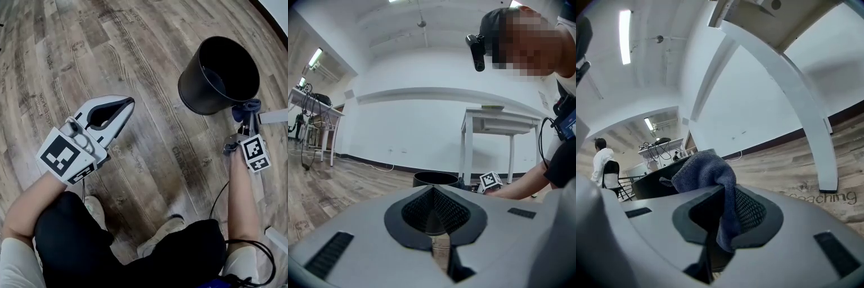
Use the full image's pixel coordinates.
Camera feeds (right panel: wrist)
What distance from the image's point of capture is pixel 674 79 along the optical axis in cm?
243.5

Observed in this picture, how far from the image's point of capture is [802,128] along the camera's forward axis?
0.561 metres

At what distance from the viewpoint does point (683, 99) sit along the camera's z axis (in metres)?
2.428

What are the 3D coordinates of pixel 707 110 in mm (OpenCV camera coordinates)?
(-289, -748, 1801)

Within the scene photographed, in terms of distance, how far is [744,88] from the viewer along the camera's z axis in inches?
35.85

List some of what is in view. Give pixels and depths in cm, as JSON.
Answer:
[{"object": "cloth", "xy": [706, 171], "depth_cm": 10.6}]

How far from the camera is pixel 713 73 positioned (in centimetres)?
121.7

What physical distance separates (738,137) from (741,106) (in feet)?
1.550

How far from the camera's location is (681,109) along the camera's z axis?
251.8 cm

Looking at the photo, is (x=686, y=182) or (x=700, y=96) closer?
(x=686, y=182)

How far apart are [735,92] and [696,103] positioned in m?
1.181

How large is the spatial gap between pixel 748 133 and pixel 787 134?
51.4cm

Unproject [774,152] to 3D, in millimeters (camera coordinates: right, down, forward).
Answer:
(483, 81, 664)

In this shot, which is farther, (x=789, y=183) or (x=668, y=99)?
(x=668, y=99)

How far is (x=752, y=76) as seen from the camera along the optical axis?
765 mm

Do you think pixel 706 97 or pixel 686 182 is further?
pixel 706 97

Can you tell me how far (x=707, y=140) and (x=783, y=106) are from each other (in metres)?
1.956

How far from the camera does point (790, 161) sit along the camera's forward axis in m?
0.378
